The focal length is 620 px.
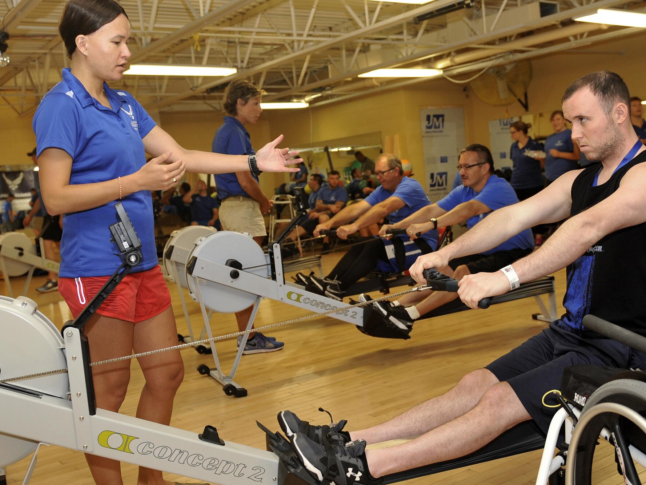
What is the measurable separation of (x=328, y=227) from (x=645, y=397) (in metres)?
3.72

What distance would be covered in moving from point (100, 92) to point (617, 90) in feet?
4.87

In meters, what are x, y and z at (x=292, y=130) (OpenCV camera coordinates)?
(-0.79, -2.90, 16.23)

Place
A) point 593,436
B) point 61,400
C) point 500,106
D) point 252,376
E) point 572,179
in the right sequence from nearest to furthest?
point 593,436 → point 61,400 → point 572,179 → point 252,376 → point 500,106

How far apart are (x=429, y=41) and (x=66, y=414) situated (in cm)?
1025

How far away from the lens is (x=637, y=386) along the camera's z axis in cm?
118

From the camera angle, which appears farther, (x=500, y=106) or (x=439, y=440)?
(x=500, y=106)

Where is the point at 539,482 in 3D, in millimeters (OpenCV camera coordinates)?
(511, 566, 1461)

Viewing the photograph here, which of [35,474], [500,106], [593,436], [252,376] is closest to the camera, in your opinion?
[593,436]

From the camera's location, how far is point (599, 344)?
1.72 meters

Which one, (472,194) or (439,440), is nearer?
(439,440)

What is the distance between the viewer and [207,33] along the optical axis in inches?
355

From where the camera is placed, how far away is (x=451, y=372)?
3392 millimetres

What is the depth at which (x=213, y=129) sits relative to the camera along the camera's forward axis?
15.9 metres

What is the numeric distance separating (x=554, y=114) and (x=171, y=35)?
15.7ft

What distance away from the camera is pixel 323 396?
322 centimetres

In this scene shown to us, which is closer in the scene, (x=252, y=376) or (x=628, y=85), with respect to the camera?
(x=252, y=376)

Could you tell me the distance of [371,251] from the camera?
4.52 m

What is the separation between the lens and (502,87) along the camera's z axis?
1193 centimetres

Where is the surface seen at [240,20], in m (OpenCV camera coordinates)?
(-1.28, -3.41, 9.67)

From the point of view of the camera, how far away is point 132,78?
12.3 metres

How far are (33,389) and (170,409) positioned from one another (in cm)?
49

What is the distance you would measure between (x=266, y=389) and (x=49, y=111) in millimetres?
2164
